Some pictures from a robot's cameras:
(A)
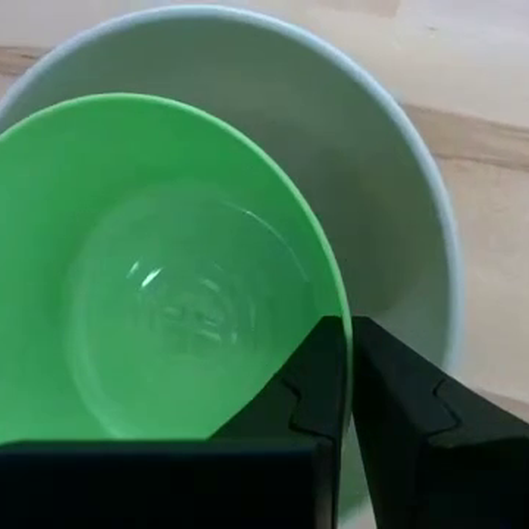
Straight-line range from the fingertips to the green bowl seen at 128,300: 73 mm.
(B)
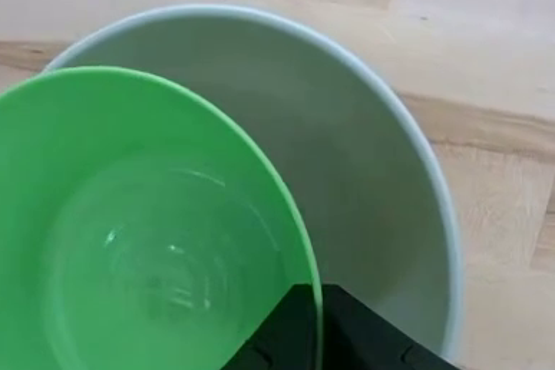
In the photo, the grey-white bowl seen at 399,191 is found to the right of the gripper.
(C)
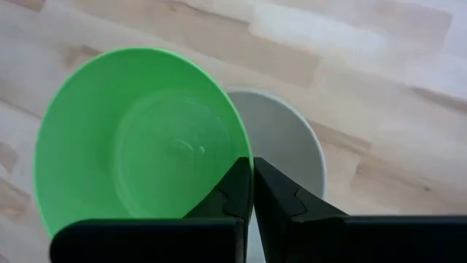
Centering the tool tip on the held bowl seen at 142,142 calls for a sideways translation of 67 mm to the left.
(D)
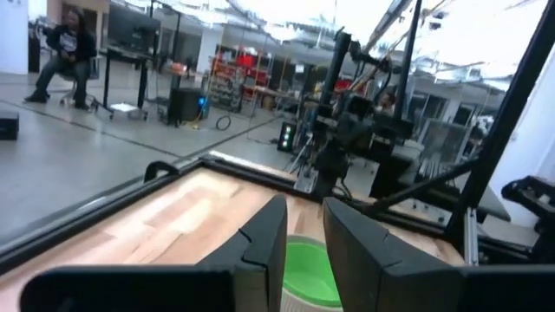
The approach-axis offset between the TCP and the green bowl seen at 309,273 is 262 mm.
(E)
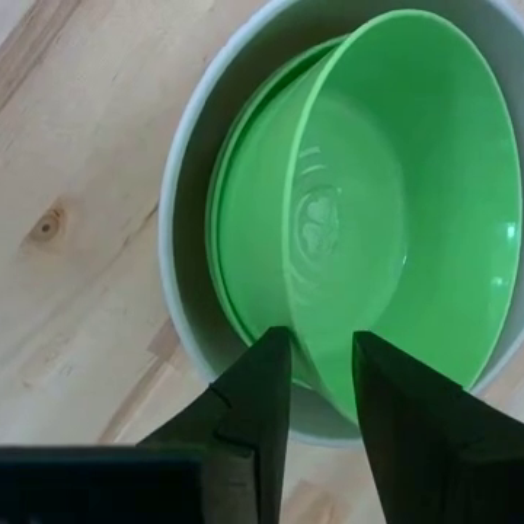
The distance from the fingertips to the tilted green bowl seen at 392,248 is 78 mm.
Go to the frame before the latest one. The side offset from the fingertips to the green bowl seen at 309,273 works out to 35 mm to the right.
